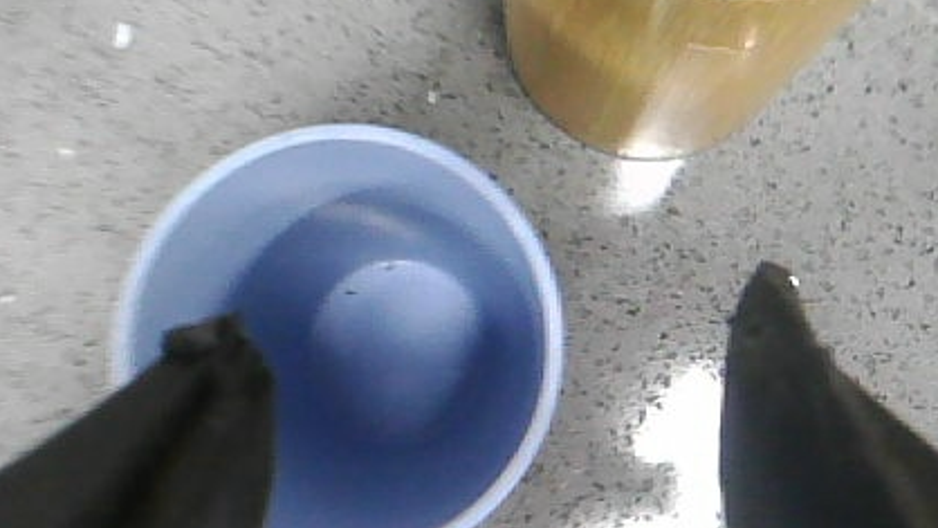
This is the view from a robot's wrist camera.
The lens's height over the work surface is 295mm.
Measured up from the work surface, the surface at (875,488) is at 208mm.
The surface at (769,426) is 187mm above the work surface.
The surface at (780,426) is 190mm above the work surface.
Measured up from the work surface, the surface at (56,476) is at 212mm.
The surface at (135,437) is 206mm above the work surface.
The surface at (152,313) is 99mm above the work surface.
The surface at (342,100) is 0mm above the work surface.
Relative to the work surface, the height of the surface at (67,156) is 0mm.
